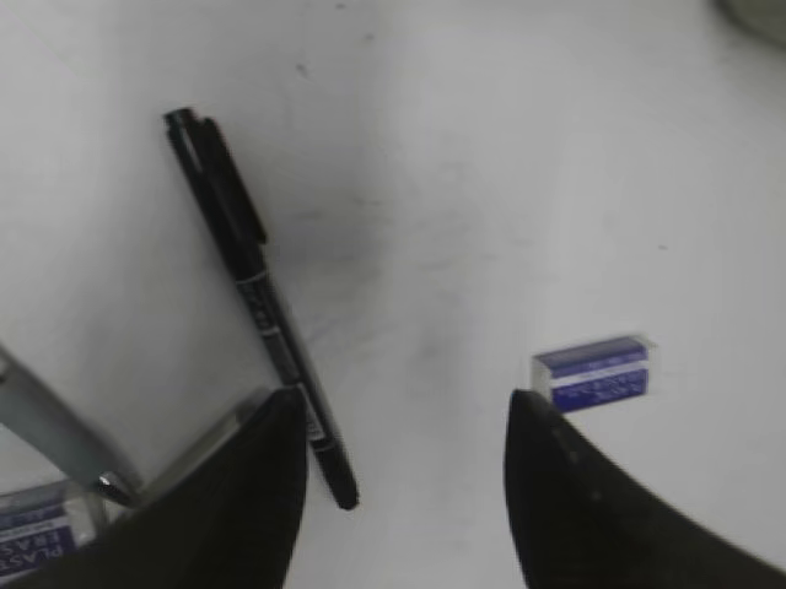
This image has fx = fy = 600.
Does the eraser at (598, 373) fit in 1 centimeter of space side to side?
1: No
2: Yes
1
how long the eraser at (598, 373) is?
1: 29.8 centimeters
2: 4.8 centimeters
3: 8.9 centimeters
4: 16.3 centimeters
2
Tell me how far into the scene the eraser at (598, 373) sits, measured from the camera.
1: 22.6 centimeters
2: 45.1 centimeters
1
